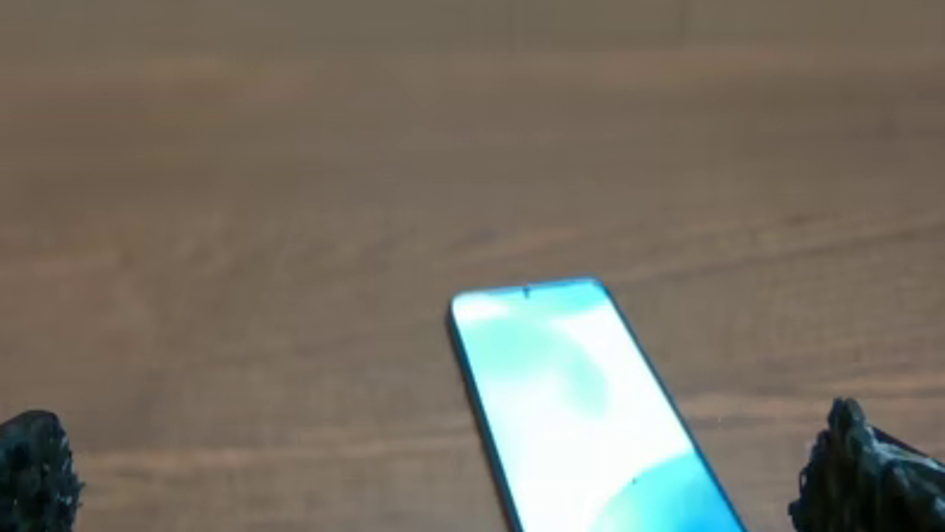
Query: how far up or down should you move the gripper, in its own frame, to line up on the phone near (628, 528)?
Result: 0.143 metres down.
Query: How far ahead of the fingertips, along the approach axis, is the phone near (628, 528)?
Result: 0.109 metres.
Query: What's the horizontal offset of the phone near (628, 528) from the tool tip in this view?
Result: 0.059 metres right.
